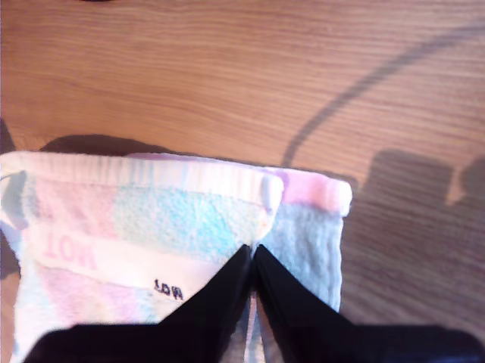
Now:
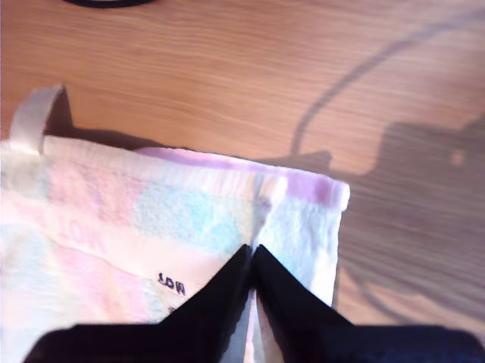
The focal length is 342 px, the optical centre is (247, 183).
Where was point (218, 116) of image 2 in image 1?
[226, 115]
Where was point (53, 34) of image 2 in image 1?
[63, 34]
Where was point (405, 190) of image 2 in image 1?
[467, 208]
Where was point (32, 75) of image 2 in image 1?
[46, 79]
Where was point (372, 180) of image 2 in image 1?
[419, 193]
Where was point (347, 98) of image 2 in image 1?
[383, 85]
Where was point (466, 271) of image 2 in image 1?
out of view
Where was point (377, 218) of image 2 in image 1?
[425, 244]
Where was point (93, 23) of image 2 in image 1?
[98, 18]
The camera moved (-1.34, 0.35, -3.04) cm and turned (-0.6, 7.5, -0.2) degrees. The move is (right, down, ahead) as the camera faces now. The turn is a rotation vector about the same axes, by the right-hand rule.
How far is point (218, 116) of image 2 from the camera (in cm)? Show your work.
Match in image 1: (226, 115)
Lens distortion: small
Corrected for the turn = (226, 115) rotated by (0.6, -7.5, 0.2) degrees = (181, 110)
Disparity in x = 181 − 218 = -37 px
Pixels from centre = 181 − 247 = -66 px
Depth = (focal length × move right − pixels from centre × move ahead) ÷ disparity = (342 × (-1.34) − (-66) × (-3.04)) ÷ (-37) = (-458.28 − 200.64) ÷ (-37) = -658.92 ÷ (-37) = 17.8 cm
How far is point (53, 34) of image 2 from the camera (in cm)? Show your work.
Match in image 1: (63, 34)
Lens distortion: small
Corrected for the turn = (63, 34) rotated by (0.6, -7.5, 0.2) degrees = (0, 16)
Disparity in x = 0 − 53 = -53 px
Pixels from centre = 0 − 247 = -247 px
Depth = (focal length × move right − pixels from centre × move ahead) ÷ disparity = (342 × (-1.34) − (-247) × (-3.04)) ÷ (-53) = (-458.28 − 750.88) ÷ (-53) = -1209.16 ÷ (-53) = 22.8 cm
